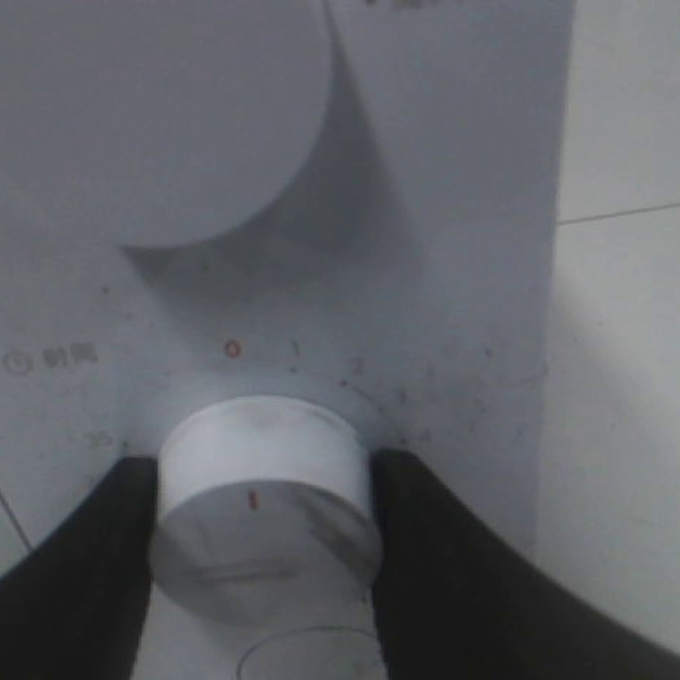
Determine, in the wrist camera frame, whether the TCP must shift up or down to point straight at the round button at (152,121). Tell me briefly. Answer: Go up to aim at the round button at (152,121).
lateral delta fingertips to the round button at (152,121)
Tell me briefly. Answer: It's 0.5 inches to the left.
